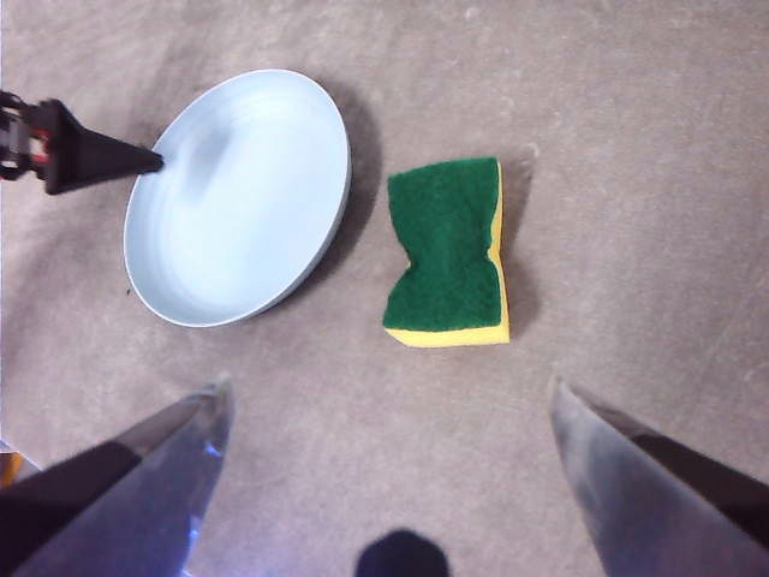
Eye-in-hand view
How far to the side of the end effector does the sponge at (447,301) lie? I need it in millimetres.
Right 29 millimetres
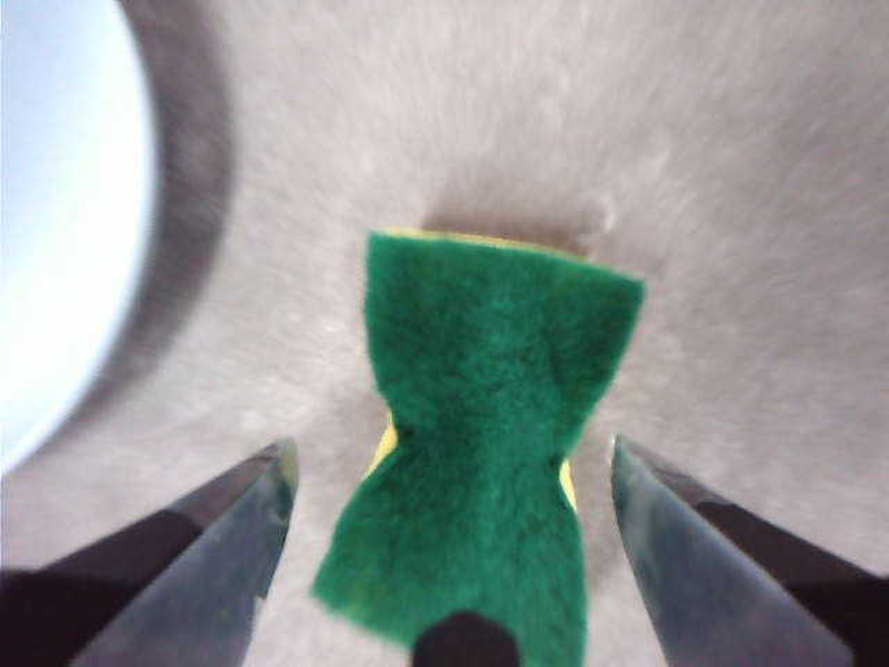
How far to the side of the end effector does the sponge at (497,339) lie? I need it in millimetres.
Right 10 millimetres
